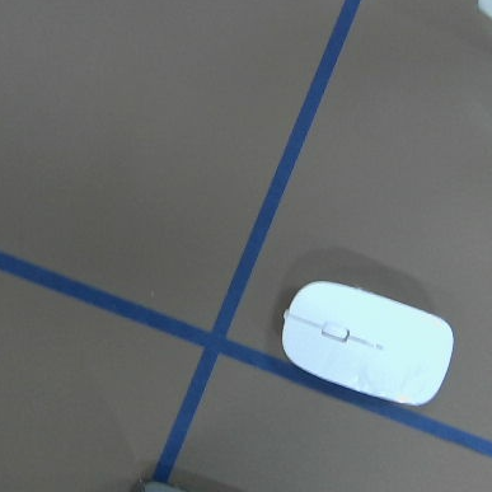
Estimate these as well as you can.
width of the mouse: 5.9 cm.
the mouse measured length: 11.1 cm.
